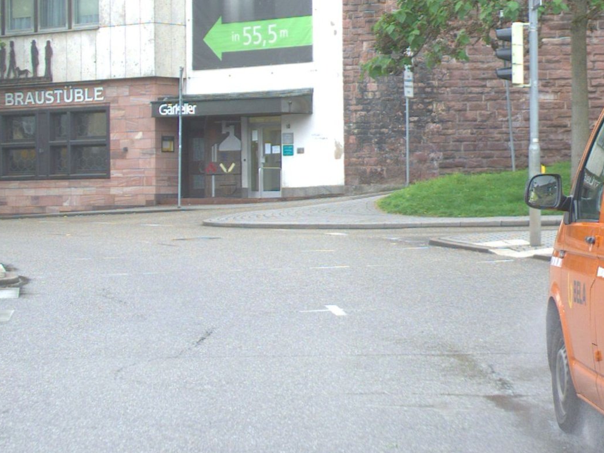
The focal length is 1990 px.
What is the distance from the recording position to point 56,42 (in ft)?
203

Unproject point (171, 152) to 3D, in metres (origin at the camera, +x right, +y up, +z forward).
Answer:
(-3.86, 2.19, 58.98)

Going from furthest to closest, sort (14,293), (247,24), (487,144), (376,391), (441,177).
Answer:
(247,24) → (487,144) → (441,177) → (14,293) → (376,391)

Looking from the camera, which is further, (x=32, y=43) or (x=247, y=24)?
(x=32, y=43)

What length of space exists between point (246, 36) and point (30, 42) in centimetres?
814

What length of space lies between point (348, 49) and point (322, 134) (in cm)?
255

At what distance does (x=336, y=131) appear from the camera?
56.0 meters

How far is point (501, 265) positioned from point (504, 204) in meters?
14.7

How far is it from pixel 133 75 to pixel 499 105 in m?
12.2

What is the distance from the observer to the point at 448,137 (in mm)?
53688

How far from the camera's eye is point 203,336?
17199 millimetres

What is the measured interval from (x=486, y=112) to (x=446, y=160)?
170cm

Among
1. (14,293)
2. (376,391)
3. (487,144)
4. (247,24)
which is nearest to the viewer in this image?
(376,391)

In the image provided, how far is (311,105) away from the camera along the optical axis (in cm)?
5568

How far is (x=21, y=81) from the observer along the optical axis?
62892 mm

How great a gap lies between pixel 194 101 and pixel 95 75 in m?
8.19

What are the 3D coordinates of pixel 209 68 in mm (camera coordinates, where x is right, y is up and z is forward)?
(-2768, 4663, 59244)

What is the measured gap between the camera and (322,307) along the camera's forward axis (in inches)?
761

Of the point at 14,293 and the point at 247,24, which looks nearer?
the point at 14,293

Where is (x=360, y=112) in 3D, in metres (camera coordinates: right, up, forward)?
(1.63, 3.15, 55.28)

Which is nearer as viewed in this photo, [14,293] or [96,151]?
[14,293]

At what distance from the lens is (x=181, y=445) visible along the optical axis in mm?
10839

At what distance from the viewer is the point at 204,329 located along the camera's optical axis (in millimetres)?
17689
